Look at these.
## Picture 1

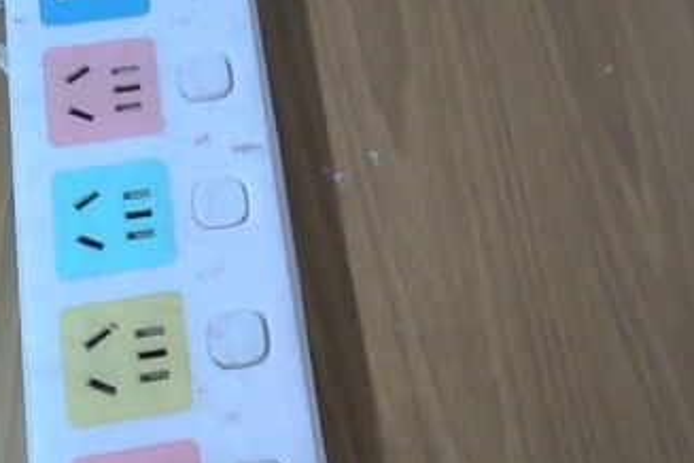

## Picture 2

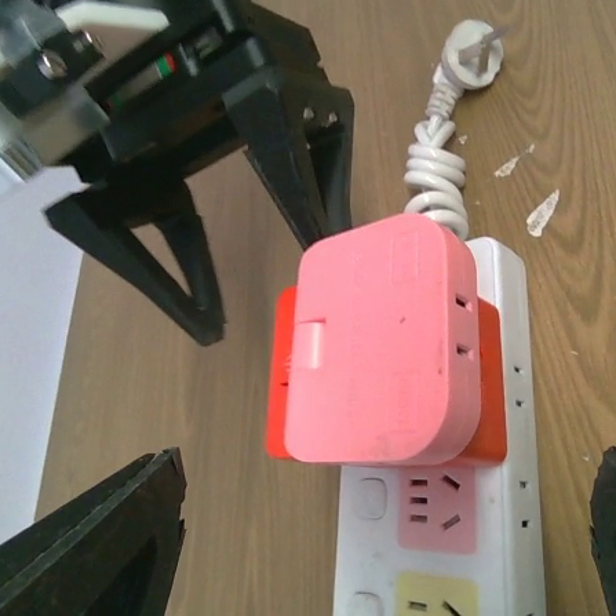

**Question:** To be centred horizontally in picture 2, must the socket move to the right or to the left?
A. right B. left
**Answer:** B. left

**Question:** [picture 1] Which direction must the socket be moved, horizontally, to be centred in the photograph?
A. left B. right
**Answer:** B. right

